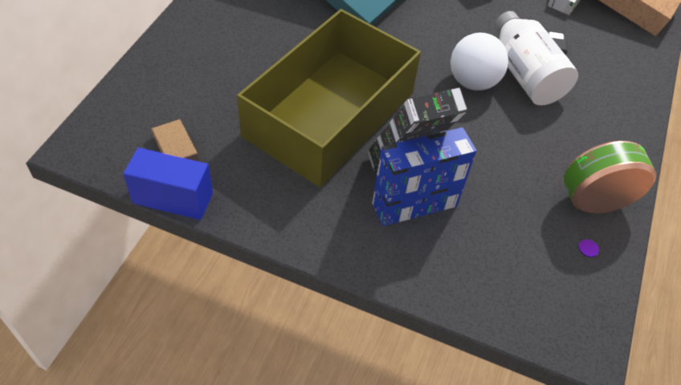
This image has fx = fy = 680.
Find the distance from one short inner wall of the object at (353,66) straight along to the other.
17.6 centimeters

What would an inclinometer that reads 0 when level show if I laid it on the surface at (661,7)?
10°

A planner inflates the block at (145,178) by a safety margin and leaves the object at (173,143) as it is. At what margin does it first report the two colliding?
1.5 centimeters

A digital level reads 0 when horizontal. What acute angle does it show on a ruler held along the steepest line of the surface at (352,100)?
0°

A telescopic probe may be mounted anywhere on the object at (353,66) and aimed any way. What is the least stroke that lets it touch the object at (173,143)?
5.5 centimeters

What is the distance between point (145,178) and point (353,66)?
30.5 centimeters

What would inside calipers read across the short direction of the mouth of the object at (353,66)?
10.7 centimeters

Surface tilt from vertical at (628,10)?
0°

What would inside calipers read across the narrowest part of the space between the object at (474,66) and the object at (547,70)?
0.6 centimeters

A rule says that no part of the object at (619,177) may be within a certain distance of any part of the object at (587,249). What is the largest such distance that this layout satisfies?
3.1 centimeters

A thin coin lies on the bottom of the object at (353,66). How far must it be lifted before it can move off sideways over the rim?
6.3 centimeters

